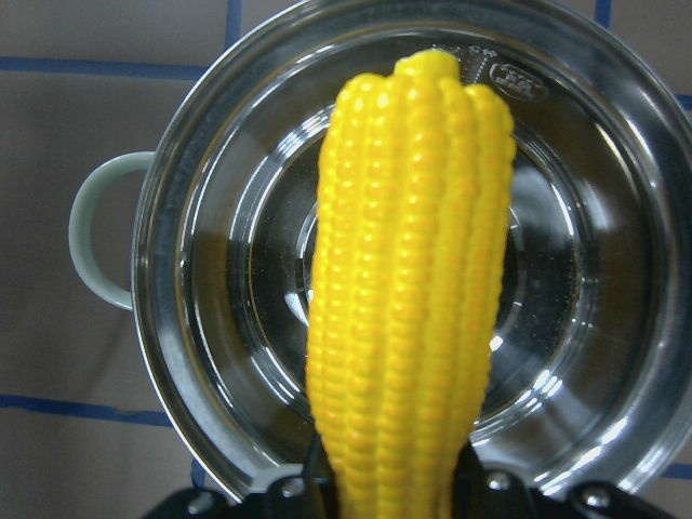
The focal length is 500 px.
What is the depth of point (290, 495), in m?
0.11
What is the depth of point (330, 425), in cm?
13.2
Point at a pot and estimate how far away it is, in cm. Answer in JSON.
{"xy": [220, 248], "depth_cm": 24.9}
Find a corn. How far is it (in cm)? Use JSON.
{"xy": [416, 154], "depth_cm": 11.9}
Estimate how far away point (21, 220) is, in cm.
35.2
